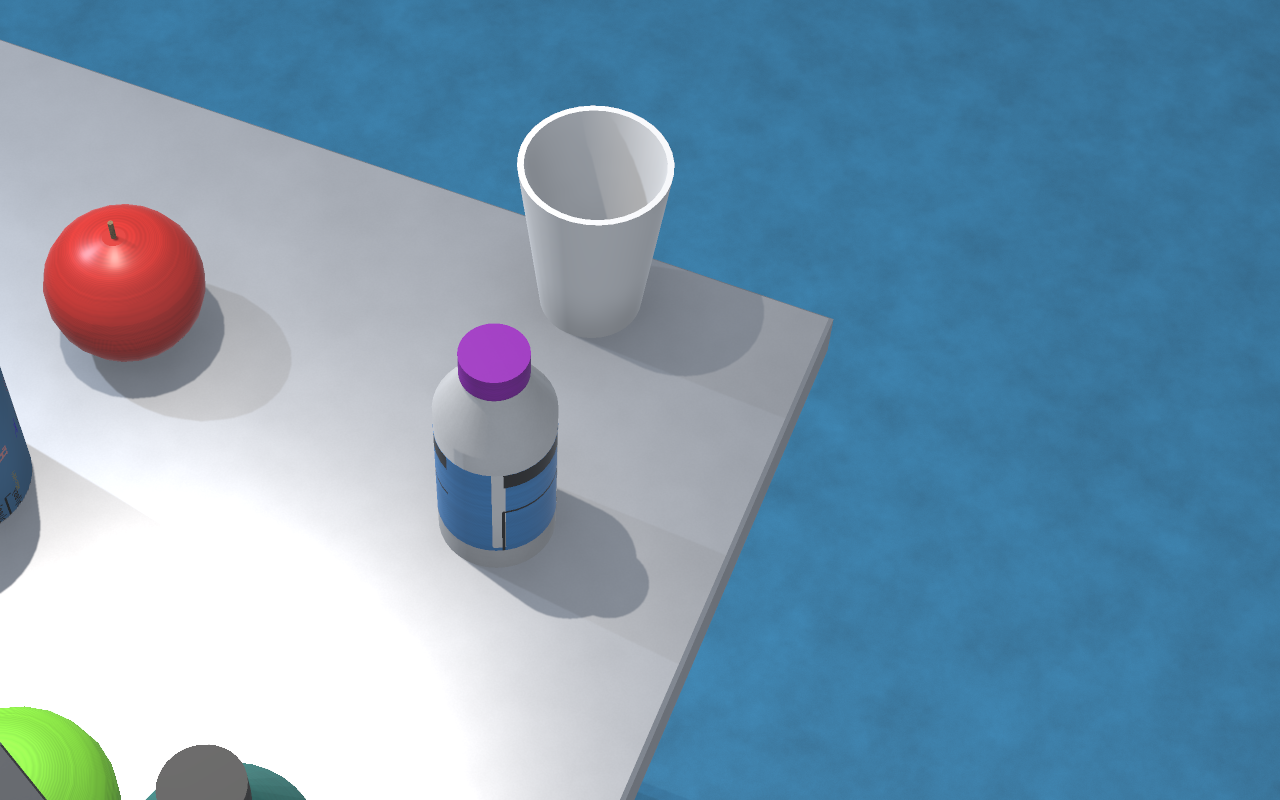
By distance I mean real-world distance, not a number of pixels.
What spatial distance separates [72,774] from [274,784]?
117mm

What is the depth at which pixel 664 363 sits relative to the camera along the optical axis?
3.442 ft

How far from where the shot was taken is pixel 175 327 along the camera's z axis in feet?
3.301

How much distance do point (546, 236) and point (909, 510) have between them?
1110mm

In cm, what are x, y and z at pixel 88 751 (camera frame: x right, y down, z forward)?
(-21.5, 13.7, 85.6)

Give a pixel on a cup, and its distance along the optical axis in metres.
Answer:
(593, 185), 1.043 metres

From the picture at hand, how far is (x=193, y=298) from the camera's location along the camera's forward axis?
3.312ft

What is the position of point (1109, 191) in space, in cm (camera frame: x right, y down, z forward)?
(48.9, -21.7, 228.2)

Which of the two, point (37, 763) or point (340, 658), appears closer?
point (37, 763)

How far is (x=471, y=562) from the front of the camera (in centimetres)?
98.1

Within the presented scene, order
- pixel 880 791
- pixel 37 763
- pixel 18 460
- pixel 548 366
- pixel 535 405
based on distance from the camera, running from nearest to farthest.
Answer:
pixel 37 763 → pixel 535 405 → pixel 18 460 → pixel 548 366 → pixel 880 791

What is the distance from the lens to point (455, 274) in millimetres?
1074

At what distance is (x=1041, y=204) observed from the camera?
2.268 meters

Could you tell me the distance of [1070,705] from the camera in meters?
1.938

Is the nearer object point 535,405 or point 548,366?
point 535,405

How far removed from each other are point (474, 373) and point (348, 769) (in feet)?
0.587

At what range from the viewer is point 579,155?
3.370 ft

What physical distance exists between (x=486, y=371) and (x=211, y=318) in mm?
222
